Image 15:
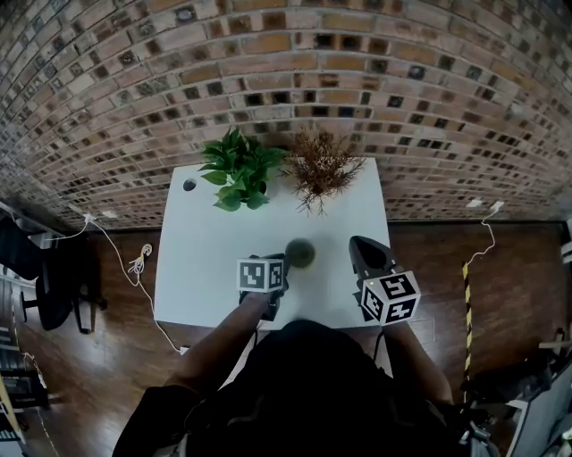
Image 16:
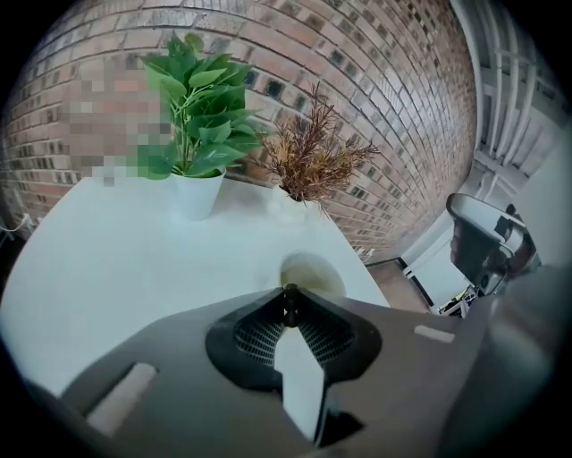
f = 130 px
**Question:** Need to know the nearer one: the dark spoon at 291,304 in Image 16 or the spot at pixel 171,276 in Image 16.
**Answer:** the dark spoon at 291,304 in Image 16

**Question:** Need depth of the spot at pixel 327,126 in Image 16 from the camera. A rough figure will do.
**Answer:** about 36 centimeters

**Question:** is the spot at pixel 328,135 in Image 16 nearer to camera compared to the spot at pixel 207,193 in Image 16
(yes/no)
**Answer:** no

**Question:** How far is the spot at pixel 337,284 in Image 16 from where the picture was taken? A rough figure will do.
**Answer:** about 27 centimeters

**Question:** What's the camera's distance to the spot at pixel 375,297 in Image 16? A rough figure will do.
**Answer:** about 29 centimeters

